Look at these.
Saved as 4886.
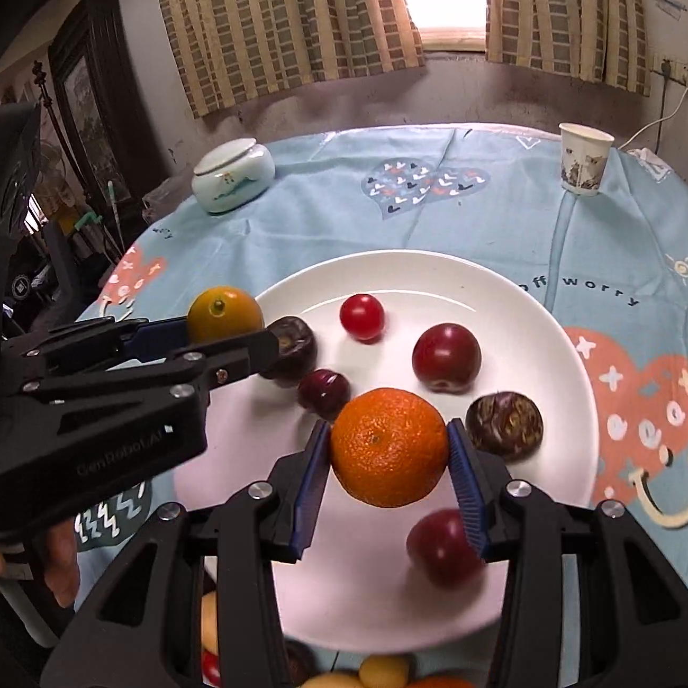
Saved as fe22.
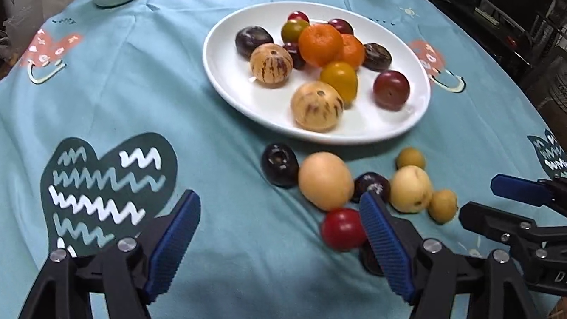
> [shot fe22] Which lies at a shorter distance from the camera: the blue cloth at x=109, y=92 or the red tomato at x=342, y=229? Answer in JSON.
{"value": "red tomato"}
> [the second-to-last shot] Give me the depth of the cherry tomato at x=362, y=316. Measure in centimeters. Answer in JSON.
{"value_cm": 21.5}
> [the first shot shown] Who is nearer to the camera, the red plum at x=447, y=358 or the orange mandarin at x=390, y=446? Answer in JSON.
{"value": "orange mandarin"}
